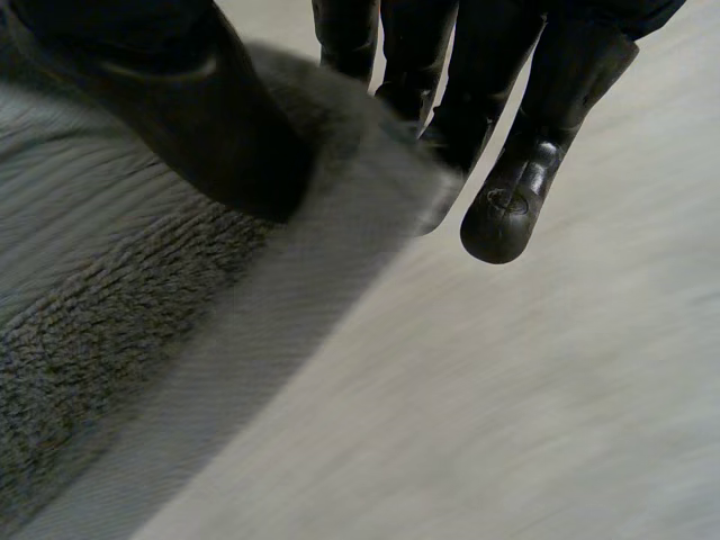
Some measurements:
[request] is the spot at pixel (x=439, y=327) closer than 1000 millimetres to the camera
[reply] Yep.
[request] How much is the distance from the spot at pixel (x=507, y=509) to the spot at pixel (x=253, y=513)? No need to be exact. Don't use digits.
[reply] Two hundred ninety-nine millimetres.
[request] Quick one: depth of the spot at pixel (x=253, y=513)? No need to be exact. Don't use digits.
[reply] Five hundred fourteen millimetres.
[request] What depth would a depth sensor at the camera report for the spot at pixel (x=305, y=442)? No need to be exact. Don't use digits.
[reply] Five hundred thirty-one millimetres.
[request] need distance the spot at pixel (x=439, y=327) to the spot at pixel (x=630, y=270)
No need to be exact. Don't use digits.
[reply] Two hundred fifty-three millimetres.
